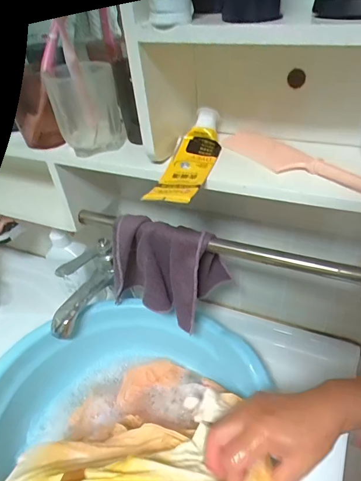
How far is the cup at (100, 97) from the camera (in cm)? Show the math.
Opposite edges: (81, 61), (101, 152)
Physical span ≈ 11.0 cm
Apparent span = √((101 − 81)² + (152 − 61)²) = 93 px
Focal length ≈ 350 px
Distance from the camera = focal length × physical span / apparent span = 350 × 11.0 / 93 = 41.4 cm
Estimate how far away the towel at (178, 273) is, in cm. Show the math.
Opposite edges: (114, 277), (231, 277)
Physical span ≈ 16.3 cm
Apparent span = 231 − 114 = 117 px
Distance from the camera = focal length × physical span / apparent span = 350 × 16.3 / 117 = 48.8 cm
